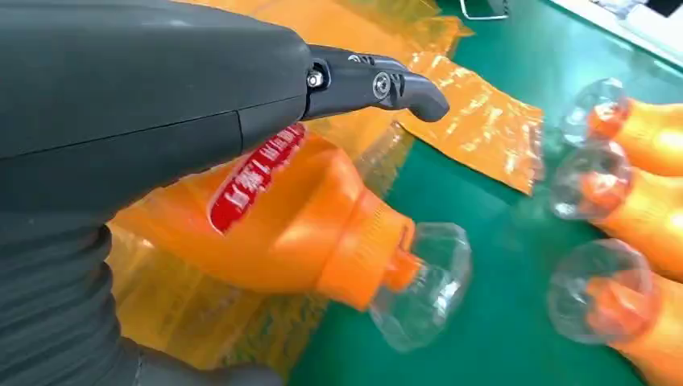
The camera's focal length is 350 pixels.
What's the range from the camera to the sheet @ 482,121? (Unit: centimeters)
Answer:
about 26.1 cm
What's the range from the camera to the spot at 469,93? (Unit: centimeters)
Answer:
about 27.3 cm
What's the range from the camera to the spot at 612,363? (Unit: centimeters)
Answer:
about 18.3 cm
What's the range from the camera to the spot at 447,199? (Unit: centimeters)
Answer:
about 22.2 cm
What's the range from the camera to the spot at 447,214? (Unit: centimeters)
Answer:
about 21.6 cm
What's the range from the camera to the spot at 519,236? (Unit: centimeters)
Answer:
about 21.7 cm
